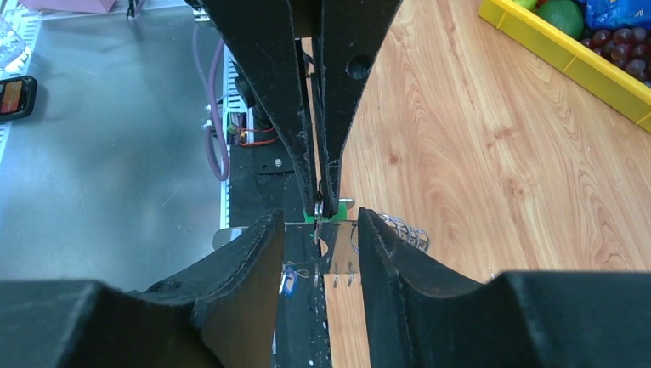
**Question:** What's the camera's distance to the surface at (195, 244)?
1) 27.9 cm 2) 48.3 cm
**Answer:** 2

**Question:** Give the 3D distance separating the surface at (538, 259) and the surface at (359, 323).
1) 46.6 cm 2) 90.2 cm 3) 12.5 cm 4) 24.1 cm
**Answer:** 4

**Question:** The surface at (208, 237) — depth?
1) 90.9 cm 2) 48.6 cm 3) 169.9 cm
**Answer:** 2

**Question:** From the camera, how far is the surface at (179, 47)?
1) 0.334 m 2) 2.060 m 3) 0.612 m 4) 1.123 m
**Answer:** 3

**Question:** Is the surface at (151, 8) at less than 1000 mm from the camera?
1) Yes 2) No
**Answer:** 1

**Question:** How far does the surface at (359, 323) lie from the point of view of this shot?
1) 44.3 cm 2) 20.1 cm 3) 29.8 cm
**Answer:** 1

